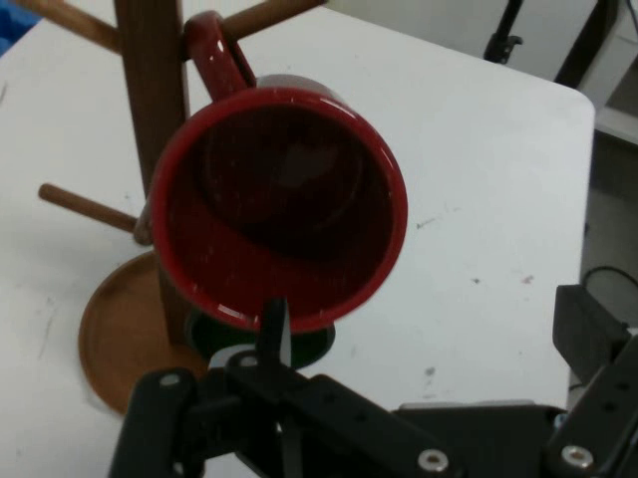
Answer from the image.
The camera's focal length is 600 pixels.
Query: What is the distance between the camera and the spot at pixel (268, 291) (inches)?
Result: Roughly 10.4in.
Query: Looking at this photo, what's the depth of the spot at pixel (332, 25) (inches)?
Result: Roughly 27.7in.
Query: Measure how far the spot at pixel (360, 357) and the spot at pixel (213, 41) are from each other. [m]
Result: Roughly 0.294m.
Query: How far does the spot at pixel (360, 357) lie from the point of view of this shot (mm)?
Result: Roughly 463mm.
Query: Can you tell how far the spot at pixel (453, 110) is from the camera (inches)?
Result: Roughly 25.3in.
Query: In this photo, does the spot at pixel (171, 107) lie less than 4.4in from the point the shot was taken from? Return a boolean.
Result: False
